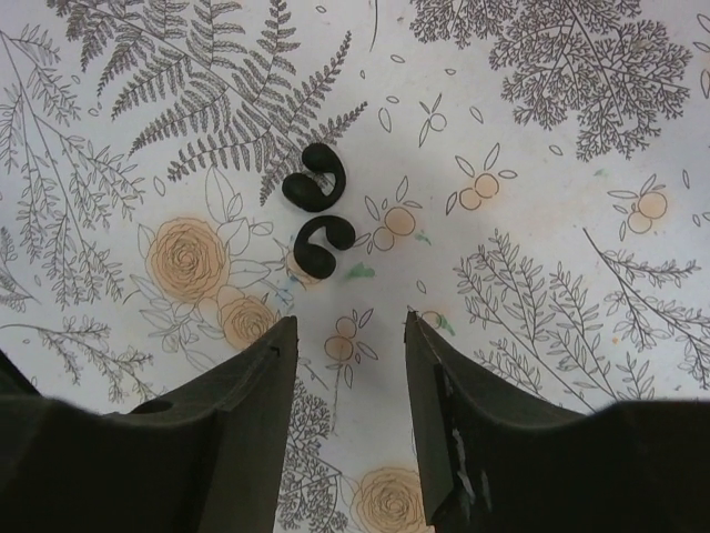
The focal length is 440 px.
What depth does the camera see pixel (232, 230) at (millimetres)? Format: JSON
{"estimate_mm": 193}
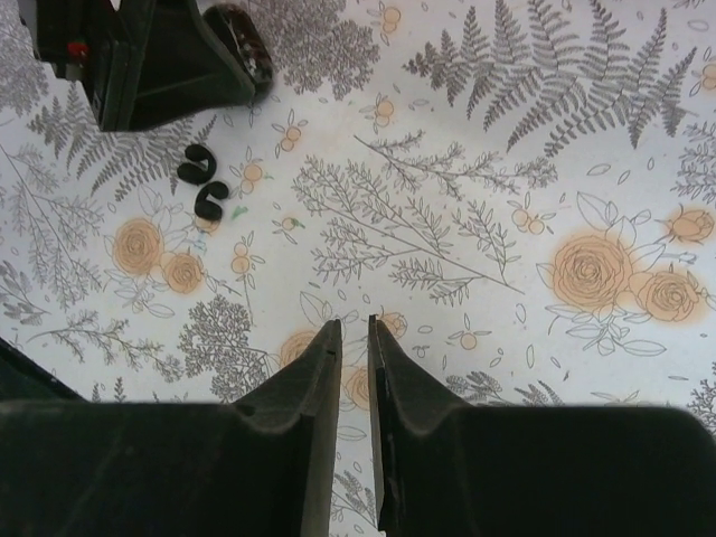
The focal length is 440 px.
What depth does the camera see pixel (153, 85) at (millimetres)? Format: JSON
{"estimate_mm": 197}
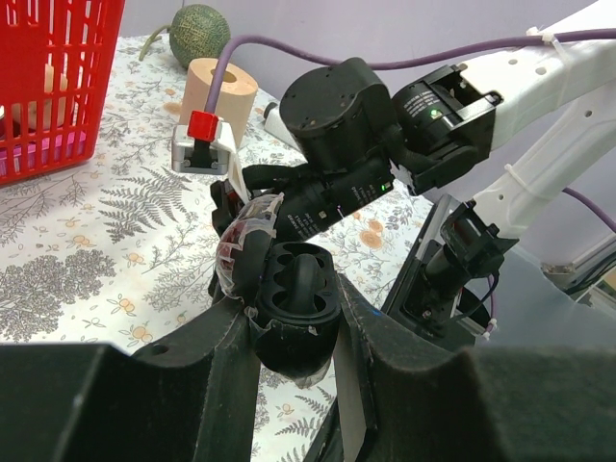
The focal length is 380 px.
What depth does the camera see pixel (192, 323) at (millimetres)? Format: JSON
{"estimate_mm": 88}
